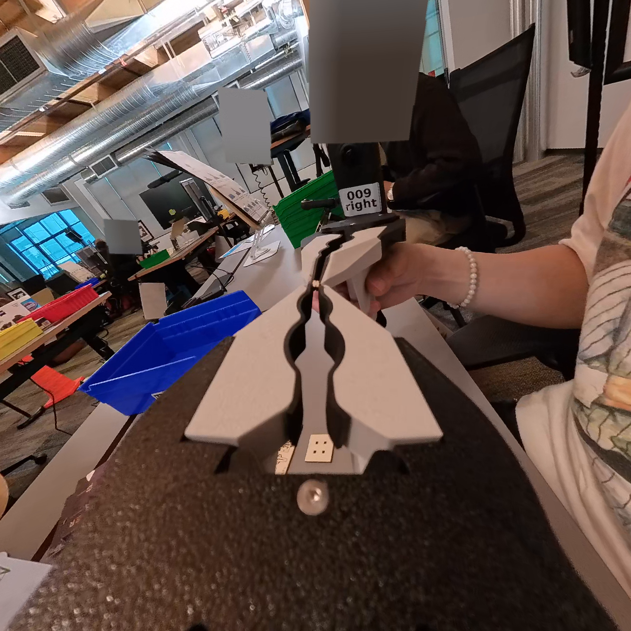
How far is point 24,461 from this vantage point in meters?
1.844

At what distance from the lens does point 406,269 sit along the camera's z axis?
248mm

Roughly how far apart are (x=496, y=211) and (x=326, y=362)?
0.995 metres

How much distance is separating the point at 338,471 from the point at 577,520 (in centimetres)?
19.9

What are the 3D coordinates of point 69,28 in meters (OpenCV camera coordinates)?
(-2.256, -2.630, 2.428)

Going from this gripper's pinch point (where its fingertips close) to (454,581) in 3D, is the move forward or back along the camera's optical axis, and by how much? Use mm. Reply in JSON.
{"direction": "back", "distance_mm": 112}

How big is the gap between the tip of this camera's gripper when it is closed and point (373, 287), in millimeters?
76

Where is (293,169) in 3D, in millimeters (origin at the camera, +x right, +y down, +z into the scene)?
(-253, -1663, 3014)

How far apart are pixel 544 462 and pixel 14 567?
1.693ft

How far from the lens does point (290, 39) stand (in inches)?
168.73

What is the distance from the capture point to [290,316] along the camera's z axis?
0.353ft

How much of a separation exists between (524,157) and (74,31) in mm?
4786

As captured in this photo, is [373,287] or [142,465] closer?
[142,465]

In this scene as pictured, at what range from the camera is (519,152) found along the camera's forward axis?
3133mm

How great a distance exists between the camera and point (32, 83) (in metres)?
2.582

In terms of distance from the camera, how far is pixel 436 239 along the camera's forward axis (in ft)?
3.409

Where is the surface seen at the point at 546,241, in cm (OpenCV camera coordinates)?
(147.7, -47.1, 169.1)

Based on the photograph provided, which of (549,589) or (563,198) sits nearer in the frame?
(549,589)

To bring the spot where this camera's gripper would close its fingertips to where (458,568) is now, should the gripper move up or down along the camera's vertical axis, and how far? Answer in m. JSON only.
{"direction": "down", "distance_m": 0.054}

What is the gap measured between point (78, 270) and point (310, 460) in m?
6.450

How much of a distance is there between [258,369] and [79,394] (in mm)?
3588

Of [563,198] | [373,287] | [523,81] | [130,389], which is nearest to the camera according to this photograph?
[373,287]

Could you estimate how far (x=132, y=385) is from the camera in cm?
45.9

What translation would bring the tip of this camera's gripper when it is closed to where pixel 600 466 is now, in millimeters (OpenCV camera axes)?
(215, 129, 47)

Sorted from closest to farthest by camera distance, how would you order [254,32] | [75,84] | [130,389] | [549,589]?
[549,589] → [130,389] → [75,84] → [254,32]

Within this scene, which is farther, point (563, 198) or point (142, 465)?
point (563, 198)

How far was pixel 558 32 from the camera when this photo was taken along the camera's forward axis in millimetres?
2378
